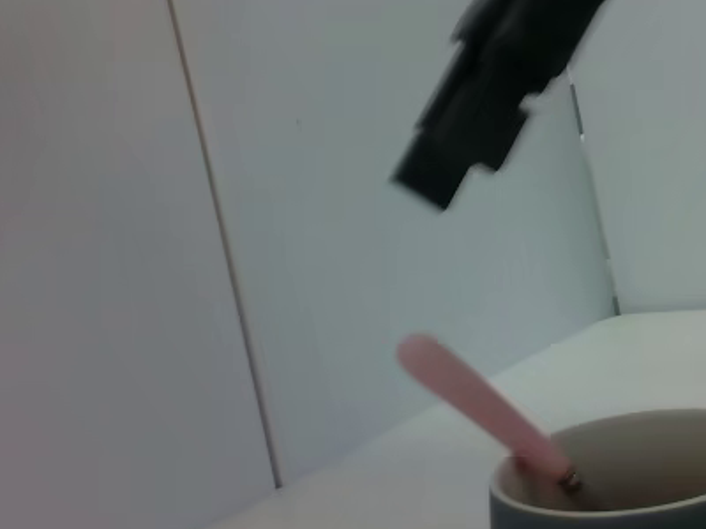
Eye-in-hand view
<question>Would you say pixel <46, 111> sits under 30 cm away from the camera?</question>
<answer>no</answer>
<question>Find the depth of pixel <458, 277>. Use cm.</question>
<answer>79.2 cm from the camera.</answer>
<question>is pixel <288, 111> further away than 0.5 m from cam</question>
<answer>yes</answer>
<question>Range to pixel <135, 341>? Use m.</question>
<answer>It's about 0.595 m away.</answer>
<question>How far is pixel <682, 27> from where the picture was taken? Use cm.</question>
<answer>I'd say 84.3 cm.</answer>
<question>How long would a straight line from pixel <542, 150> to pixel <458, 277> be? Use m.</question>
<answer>approx 0.162 m</answer>
